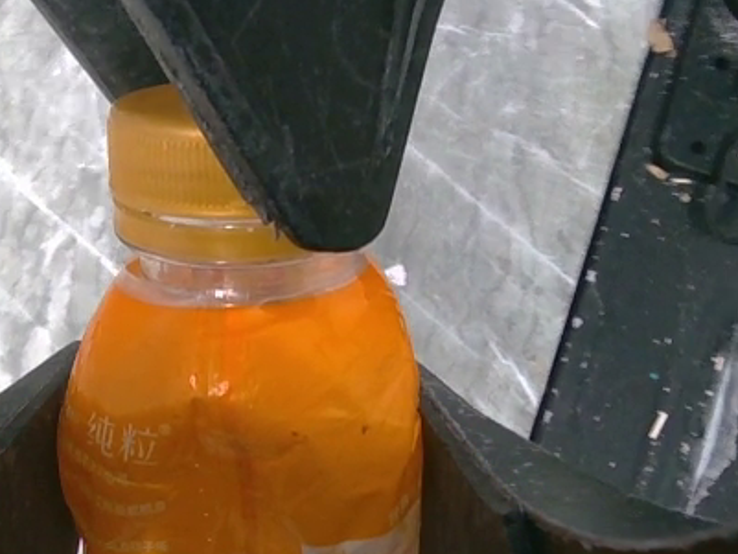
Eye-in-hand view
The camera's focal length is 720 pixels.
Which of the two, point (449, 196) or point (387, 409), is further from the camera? point (449, 196)
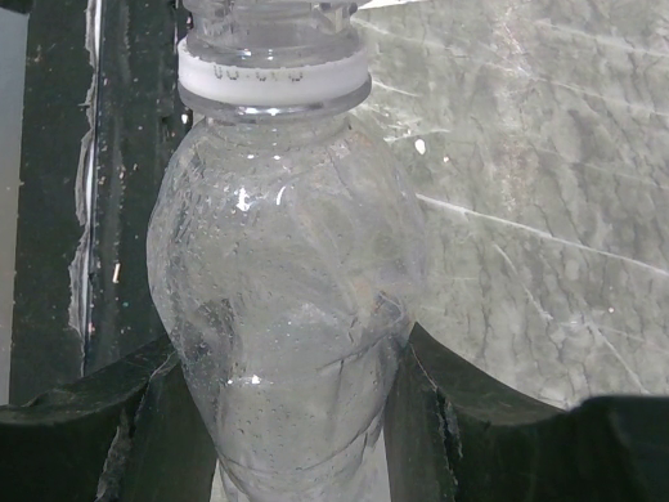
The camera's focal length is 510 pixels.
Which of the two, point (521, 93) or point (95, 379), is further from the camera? point (521, 93)
